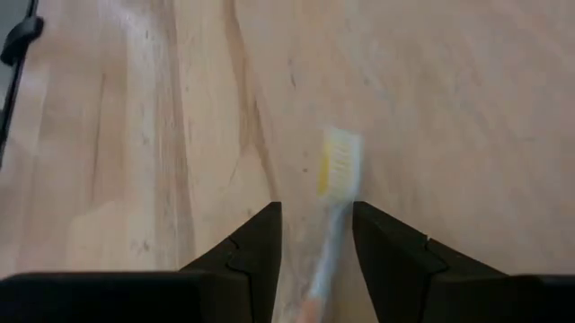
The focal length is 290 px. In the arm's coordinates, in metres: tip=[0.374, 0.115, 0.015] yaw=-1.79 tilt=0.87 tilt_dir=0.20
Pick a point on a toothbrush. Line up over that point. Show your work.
Toothbrush: at (337, 192)
Going straight down, the gripper lands at: (331, 221)
Gap right in the picture ≈ 0.004 m
Gap up in the picture ≈ 0.012 m
Picture right, in the arm's axes = (cos(yaw), sin(yaw)) = (cos(-1.79), sin(-1.79)) = (-0.217, -0.976)
Picture up, in the arm's axes = (-sin(yaw), cos(yaw)) = (0.976, -0.217)
Move = gap right · picture right + gap up · picture up = 0.004 · (-0.217, -0.976) + 0.012 · (0.976, -0.217) = (0.011, -0.007) m
Goal = tip + move = (0.374, 0.115) + (0.011, -0.007) = (0.385, 0.108) m
Length of the move = √(0.011² + (-0.007)²) = 0.013 m
Lined up to begin with (within 0.02 m)? 0.013 < 0.02, so yes
